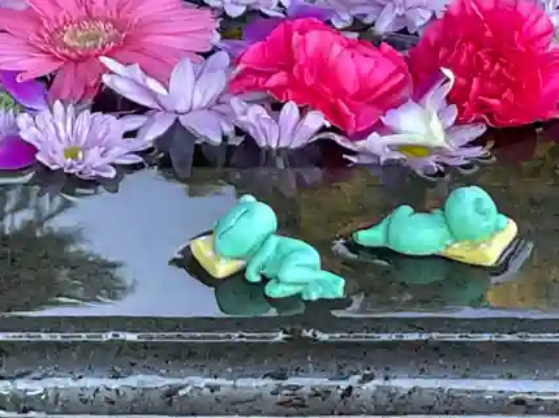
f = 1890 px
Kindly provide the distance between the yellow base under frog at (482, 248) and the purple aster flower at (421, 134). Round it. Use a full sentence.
Going straight from the yellow base under frog at (482, 248) to the purple aster flower at (421, 134) covers 7 cm.
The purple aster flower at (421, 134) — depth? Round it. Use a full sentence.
In this image, the depth of the purple aster flower at (421, 134) is roughly 65 cm.
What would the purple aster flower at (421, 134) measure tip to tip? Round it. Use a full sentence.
In real life, the purple aster flower at (421, 134) is about 5 cm long.
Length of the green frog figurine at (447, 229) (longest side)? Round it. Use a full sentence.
In the real world, the longest dimension of the green frog figurine at (447, 229) is about 5 cm.
